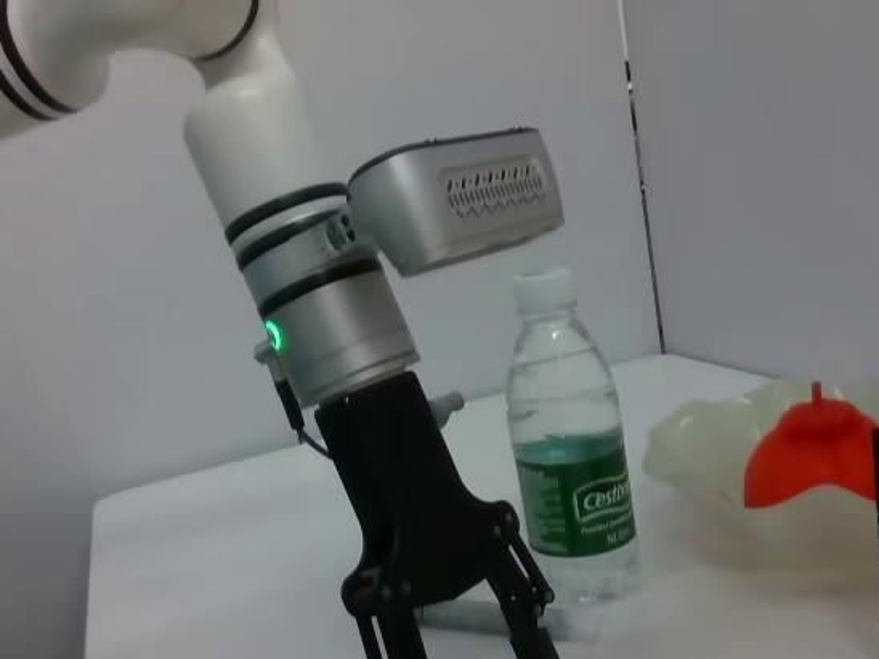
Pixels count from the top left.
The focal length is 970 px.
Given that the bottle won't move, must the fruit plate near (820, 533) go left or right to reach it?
Left.
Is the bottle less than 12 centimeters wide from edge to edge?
Yes.
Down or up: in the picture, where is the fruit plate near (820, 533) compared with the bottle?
Down.
